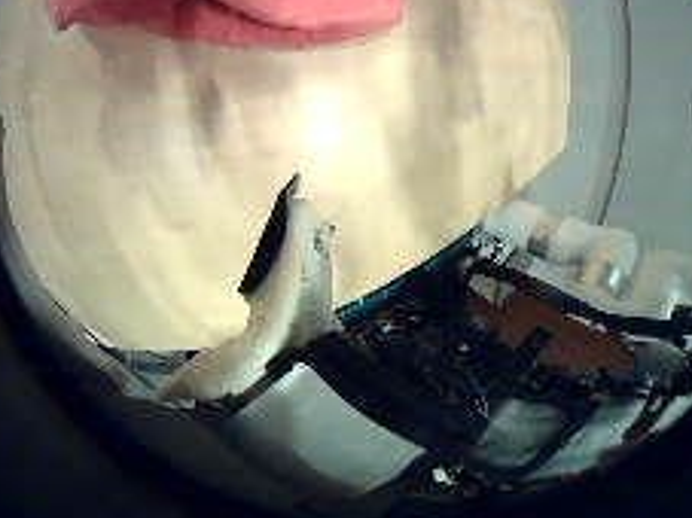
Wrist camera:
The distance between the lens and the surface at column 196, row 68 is 12 centimeters.
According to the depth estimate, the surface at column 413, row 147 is 24 centimeters from the camera.
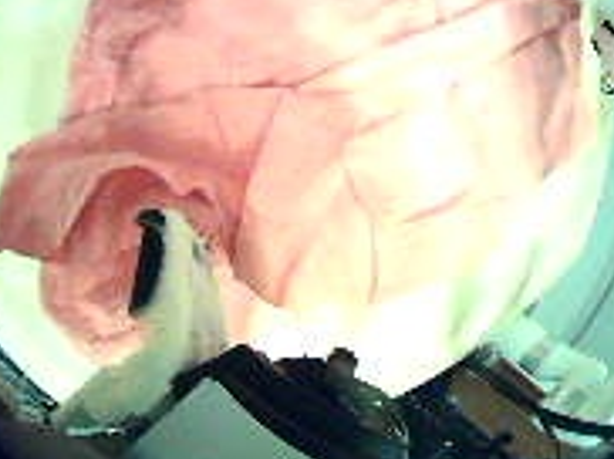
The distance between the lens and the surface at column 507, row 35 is 11 centimeters.
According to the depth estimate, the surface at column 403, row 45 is 11 centimeters from the camera.
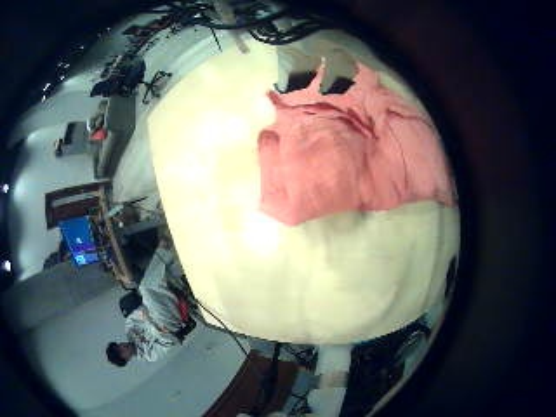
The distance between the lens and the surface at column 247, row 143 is 19 centimeters.
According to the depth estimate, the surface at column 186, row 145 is 26 centimeters from the camera.
